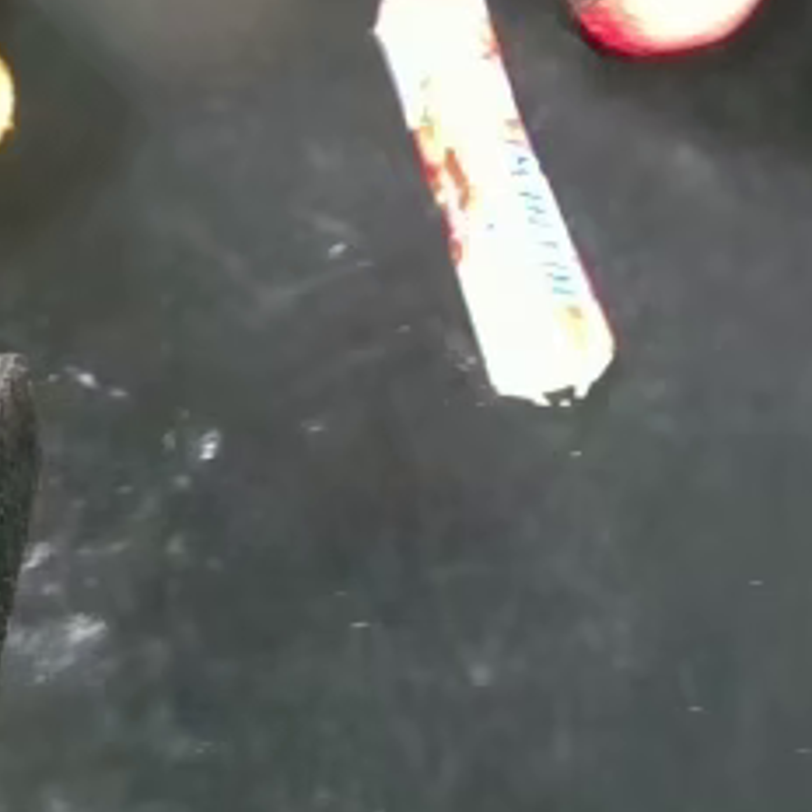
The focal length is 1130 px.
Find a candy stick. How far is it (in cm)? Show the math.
Position in the image: (488, 190)
Opposite edges: (438, 210), (544, 175)
Apparent size = sqrt((544 - 438)^2 + (210 - 175)^2) = 112 px
Actual size: about 3.1 cm
Depth = focal length * actual size / apparent size = 1130 * 3.1 / 112 = 31.3 cm
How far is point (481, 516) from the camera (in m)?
0.288
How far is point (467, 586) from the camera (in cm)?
28.0
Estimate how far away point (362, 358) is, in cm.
30.2
